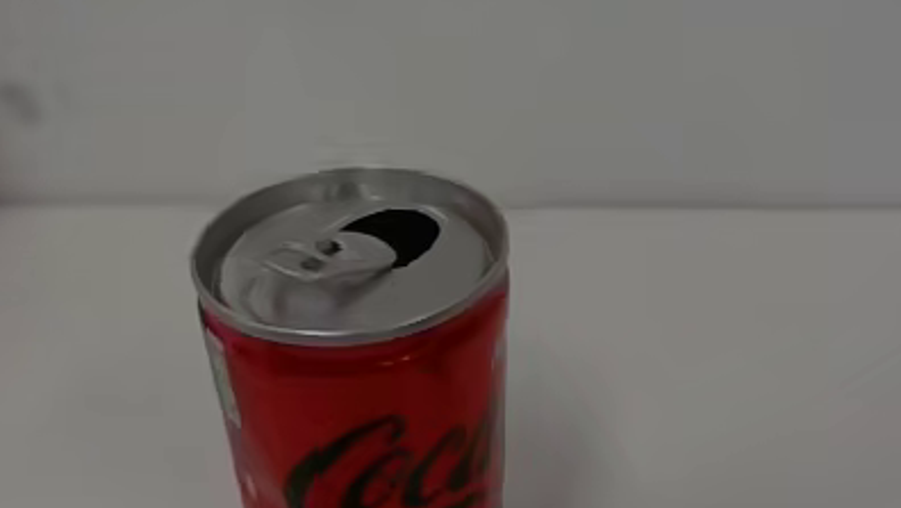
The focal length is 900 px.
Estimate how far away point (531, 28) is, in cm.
32.8
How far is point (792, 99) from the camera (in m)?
0.33
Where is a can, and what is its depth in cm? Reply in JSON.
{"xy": [369, 468], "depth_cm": 14.5}
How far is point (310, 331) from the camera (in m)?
0.13
